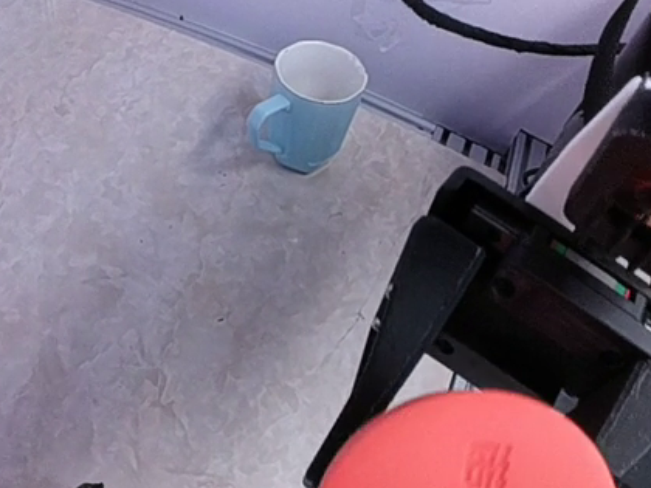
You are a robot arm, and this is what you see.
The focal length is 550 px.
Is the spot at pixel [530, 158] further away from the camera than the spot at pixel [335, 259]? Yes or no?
yes
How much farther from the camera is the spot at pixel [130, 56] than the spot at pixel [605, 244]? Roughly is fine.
469 mm
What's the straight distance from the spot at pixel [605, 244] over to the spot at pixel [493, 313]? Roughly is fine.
56 mm
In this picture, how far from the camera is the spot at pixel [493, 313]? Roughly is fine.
166 mm
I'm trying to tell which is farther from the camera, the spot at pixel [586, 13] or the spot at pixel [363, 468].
the spot at pixel [586, 13]
